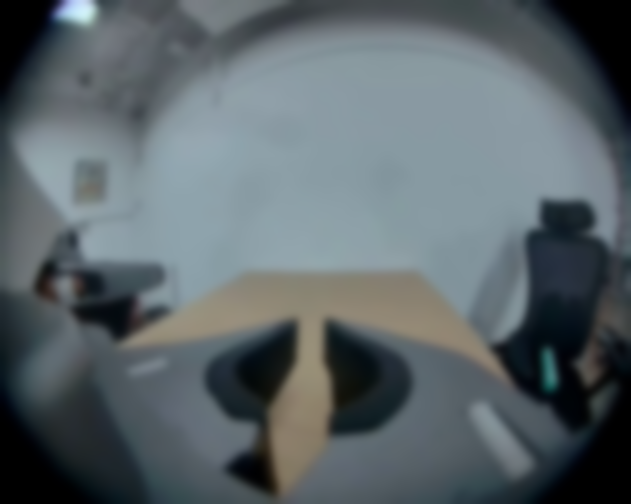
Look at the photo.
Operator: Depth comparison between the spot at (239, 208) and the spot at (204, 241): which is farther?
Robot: The spot at (204, 241)
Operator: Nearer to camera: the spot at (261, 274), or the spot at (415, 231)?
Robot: The spot at (415, 231)
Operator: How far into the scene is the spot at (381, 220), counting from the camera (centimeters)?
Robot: 66.8 cm
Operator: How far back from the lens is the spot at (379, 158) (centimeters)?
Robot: 60.6 cm
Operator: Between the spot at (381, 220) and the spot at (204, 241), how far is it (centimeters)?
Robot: 117.5 cm
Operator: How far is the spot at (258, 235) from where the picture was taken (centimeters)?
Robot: 84.4 cm
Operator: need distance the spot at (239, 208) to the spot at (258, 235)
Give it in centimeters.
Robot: 21.5 cm
